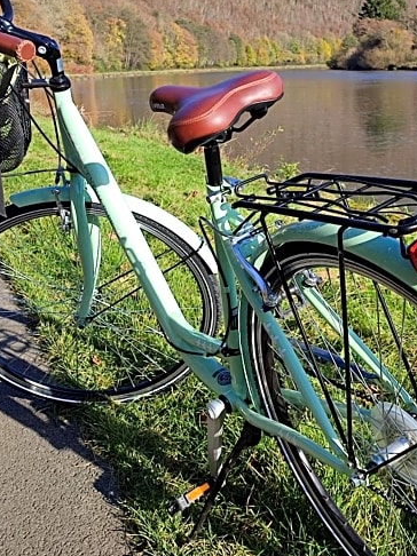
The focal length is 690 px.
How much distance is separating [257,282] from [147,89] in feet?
119

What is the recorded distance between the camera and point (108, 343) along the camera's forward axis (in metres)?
3.36

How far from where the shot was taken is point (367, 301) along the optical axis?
2.68 meters

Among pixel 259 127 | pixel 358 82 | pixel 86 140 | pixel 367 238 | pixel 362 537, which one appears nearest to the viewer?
pixel 367 238

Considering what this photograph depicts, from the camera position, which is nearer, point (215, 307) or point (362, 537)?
point (362, 537)

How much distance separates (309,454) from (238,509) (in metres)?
0.47

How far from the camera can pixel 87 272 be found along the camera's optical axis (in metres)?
2.88

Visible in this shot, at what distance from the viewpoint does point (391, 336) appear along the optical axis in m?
2.75

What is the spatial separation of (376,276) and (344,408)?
1.47 feet

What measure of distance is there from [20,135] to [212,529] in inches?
61.0

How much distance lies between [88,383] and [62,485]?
24.7 inches

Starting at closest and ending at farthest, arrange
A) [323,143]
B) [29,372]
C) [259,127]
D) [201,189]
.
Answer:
[29,372], [201,189], [323,143], [259,127]

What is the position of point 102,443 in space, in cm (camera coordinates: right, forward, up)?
(-39, 270, -61)

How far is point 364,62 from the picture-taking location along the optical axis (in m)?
63.4

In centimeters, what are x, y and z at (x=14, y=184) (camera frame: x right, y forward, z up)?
(-204, 743, 100)

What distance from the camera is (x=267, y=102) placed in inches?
74.5

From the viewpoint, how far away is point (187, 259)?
2741mm

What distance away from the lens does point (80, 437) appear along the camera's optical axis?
2773mm

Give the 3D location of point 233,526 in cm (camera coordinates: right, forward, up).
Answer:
(8, 217, -74)

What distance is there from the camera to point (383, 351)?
108 inches

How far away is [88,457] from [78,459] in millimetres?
36

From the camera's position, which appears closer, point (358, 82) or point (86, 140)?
point (86, 140)

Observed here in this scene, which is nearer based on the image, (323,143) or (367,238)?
(367,238)
